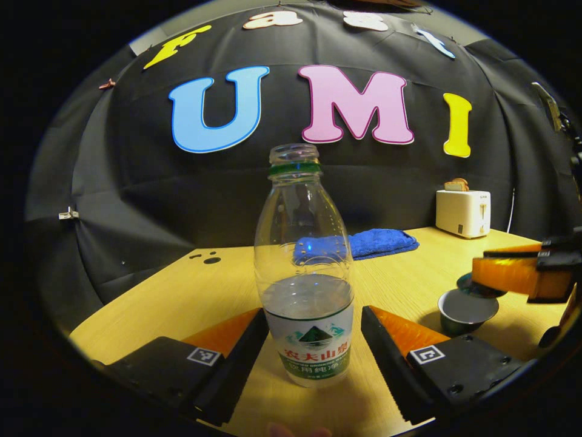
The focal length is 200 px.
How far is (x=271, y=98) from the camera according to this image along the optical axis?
0.44 meters

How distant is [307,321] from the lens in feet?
0.33

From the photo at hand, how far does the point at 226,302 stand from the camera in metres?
0.30

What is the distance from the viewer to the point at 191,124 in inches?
17.46

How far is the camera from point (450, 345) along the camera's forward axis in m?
0.05

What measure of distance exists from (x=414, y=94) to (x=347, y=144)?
1.160ft

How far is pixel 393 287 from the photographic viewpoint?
0.926 feet

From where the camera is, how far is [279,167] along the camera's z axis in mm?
106

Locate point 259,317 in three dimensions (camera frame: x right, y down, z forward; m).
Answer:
(-0.027, 0.088, 0.133)

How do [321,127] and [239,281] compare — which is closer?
[239,281]

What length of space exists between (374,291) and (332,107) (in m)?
0.52

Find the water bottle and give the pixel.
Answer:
(303, 267)

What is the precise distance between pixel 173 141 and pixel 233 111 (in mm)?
208

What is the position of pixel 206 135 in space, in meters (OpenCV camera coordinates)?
(-0.241, -0.258, 0.458)

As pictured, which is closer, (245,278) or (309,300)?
(309,300)

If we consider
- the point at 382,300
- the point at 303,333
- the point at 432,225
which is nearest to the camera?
the point at 303,333

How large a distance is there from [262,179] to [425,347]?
20.72 inches

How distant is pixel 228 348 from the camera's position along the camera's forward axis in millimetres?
85
